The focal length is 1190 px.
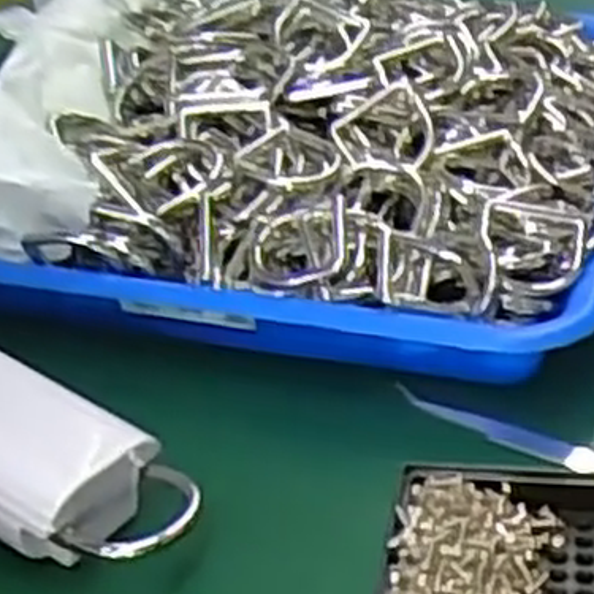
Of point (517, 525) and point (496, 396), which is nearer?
point (517, 525)

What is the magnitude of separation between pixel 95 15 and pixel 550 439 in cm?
25.9

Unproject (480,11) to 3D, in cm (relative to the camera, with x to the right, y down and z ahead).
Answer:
(8.0, -12.5, 51.6)

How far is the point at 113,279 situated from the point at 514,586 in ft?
0.540

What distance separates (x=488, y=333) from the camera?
33.1 centimetres

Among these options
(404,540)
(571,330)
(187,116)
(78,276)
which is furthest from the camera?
(187,116)

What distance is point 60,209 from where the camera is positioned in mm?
380

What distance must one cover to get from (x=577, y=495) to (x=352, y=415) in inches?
3.47

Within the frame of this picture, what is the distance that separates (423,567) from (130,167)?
198 mm

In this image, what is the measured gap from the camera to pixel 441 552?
0.830ft

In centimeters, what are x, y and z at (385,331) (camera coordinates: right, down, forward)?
(2.5, 1.0, 33.7)

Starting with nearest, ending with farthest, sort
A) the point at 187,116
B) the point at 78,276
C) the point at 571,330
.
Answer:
the point at 571,330
the point at 78,276
the point at 187,116

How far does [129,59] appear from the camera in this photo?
0.462 meters

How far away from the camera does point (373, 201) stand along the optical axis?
15.90 inches

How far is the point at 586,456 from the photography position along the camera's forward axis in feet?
1.043

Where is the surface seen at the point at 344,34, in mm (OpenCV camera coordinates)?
(18, -97, 440)

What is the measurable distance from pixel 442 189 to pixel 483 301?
0.052 meters

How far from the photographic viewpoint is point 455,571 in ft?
0.815

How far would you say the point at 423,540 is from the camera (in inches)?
10.11

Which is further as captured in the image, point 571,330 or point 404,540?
point 571,330

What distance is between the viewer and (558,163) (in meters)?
0.417

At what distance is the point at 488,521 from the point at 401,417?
0.080 meters

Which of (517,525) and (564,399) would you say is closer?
(517,525)
